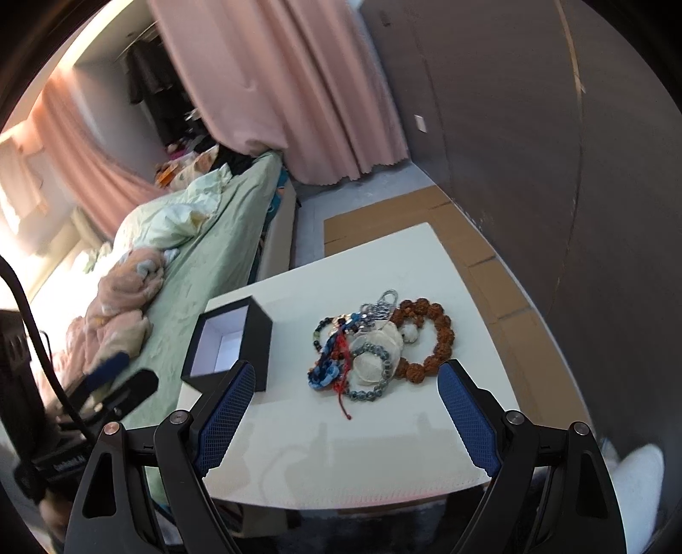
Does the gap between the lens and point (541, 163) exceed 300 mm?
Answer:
Yes.
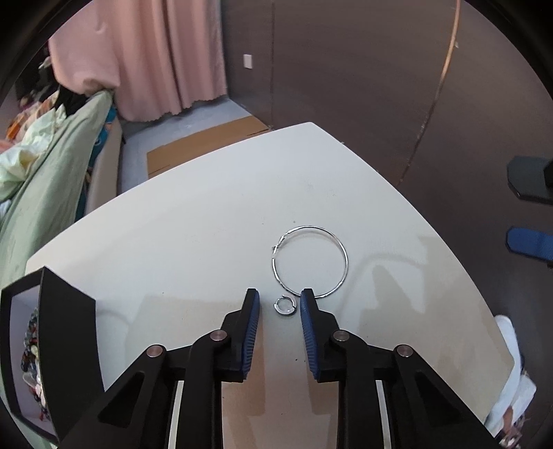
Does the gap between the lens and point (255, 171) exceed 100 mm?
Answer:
Yes.
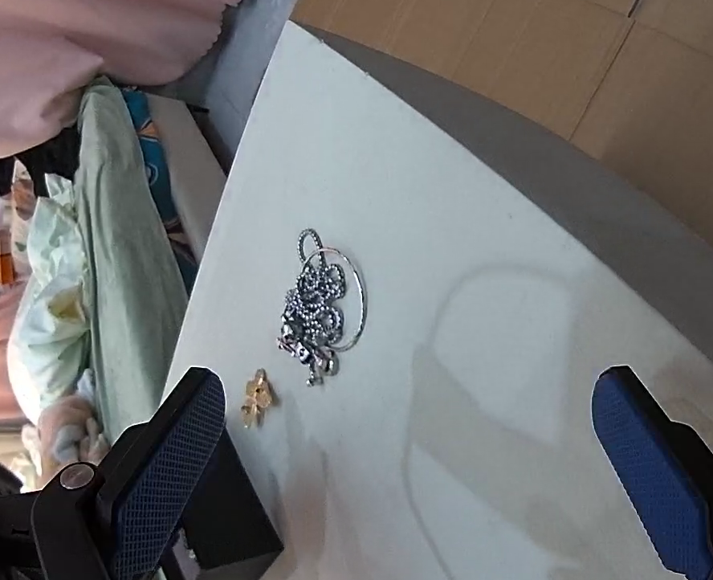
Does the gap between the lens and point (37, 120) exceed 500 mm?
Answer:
Yes.
